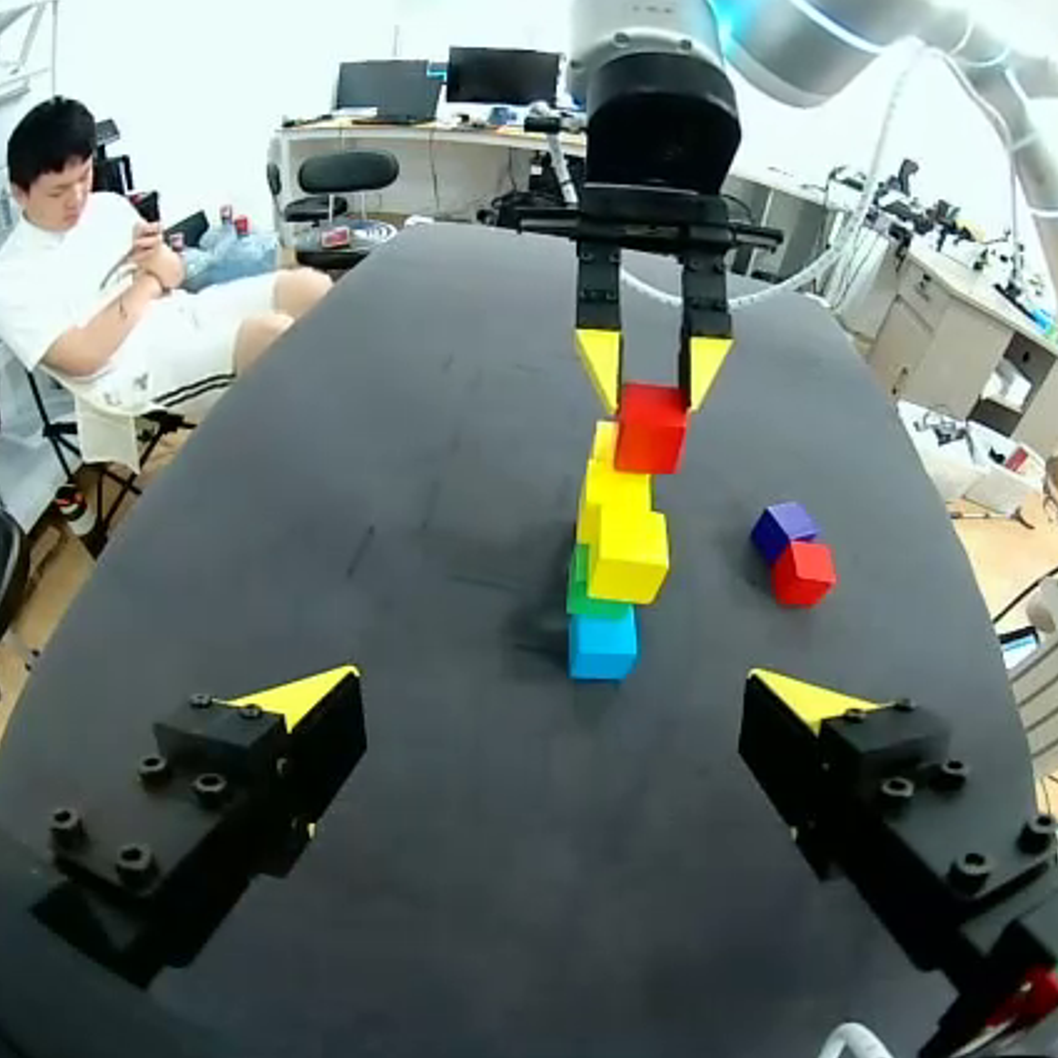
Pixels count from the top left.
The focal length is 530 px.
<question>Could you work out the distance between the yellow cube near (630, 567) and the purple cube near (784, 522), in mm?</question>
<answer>around 166 millimeters</answer>
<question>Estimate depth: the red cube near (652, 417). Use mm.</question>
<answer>around 231 millimeters</answer>
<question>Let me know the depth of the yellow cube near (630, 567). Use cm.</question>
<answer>around 22 centimeters</answer>
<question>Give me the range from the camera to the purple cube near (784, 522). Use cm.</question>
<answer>around 33 centimeters</answer>
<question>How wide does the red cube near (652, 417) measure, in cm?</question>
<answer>around 3 centimeters</answer>
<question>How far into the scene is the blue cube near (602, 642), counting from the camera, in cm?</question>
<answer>around 25 centimeters</answer>
